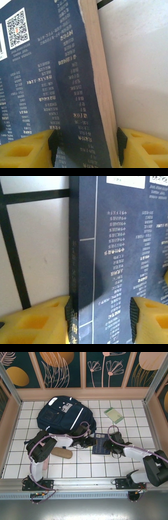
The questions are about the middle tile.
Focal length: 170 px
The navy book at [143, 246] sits 0.049 metres from the gripper's fingertips.
